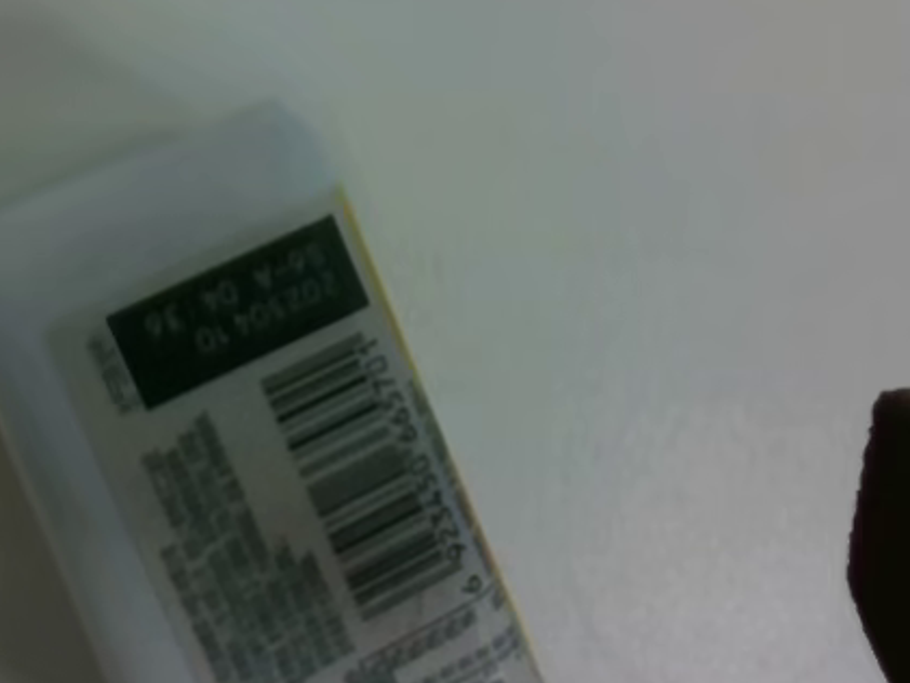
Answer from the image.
**Question:** How far forward along the tool axis does the box located at <251, 498> sit relative to the gripper's fingertips in cm?
**Answer:** 0.5

**Question:** What's the lateral misalignment of the box located at <251, 498> relative to the jaws in cm? Use signs: + is right.
**Answer:** -0.6

